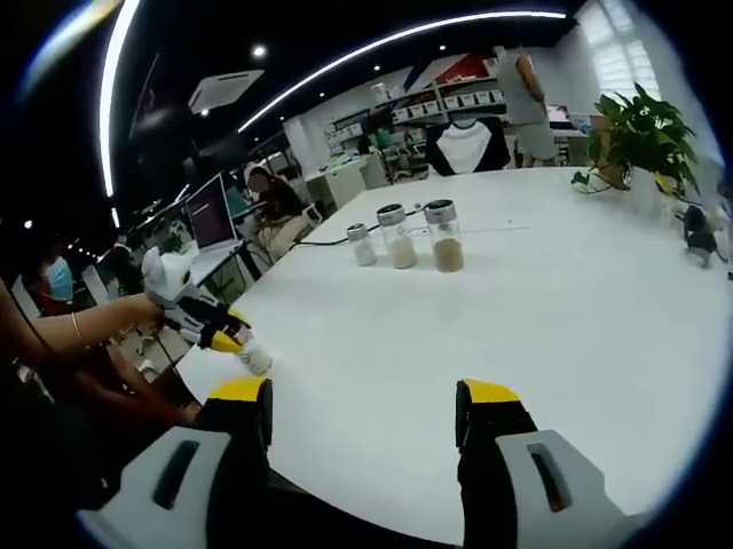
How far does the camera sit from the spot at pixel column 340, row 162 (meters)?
about 3.831 meters
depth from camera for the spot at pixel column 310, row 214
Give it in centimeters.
about 237.7 centimeters
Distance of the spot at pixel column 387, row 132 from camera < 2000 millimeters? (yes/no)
no
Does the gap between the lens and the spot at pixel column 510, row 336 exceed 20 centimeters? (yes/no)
yes
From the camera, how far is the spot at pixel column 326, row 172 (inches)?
about 137.8 inches
